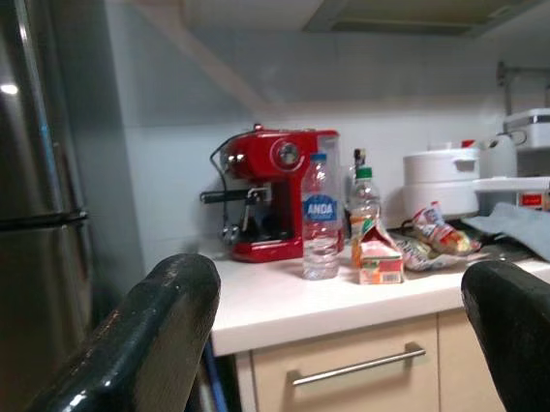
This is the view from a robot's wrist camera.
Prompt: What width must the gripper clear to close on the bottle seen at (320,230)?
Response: The width across the bottle seen at (320,230) works out to 2.2 inches.

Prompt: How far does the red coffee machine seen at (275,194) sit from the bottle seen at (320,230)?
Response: The real-world distance between the bottle seen at (320,230) and the red coffee machine seen at (275,194) is approximately 11.5 inches.

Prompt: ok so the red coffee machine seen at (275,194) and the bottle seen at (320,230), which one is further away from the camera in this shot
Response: Depth comparison of the red coffee machine seen at (275,194) and the bottle seen at (320,230): the farther is the red coffee machine.

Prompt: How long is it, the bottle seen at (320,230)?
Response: The longest side of the bottle seen at (320,230) is approximately 8.2 inches.

